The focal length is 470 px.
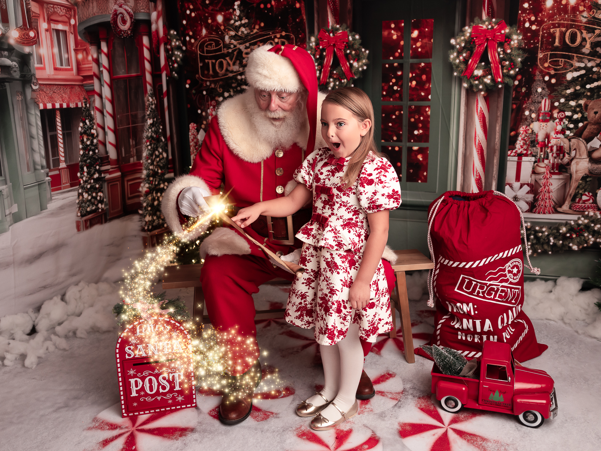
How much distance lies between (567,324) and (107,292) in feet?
9.63

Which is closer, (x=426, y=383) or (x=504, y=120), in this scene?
(x=426, y=383)

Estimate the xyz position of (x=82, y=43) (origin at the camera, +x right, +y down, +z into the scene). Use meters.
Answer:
(-1.37, -1.14, 2.97)

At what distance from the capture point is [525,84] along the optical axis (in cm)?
301

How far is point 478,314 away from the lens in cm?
241

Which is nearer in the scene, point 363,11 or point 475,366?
point 475,366

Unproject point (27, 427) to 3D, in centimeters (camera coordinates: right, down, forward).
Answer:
(-119, 88, 206)

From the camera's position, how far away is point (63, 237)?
115 inches

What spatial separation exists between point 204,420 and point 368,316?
883 millimetres

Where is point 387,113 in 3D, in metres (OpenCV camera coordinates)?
(0.61, -0.79, 3.32)

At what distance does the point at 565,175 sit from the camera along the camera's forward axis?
309 centimetres

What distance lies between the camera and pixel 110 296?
10.4 feet

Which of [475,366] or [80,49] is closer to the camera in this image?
[475,366]

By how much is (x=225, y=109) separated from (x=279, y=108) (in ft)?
1.17

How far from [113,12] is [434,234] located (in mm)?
2488

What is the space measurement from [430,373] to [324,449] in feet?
2.54

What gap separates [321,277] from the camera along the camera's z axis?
1.93 metres

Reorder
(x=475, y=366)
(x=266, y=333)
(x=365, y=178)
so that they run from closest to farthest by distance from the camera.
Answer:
(x=365, y=178), (x=475, y=366), (x=266, y=333)

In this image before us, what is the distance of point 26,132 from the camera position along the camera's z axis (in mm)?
2611

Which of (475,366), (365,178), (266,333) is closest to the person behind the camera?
(365,178)

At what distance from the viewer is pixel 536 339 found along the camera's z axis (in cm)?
270

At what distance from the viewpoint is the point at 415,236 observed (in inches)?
133

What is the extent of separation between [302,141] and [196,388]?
1.33m
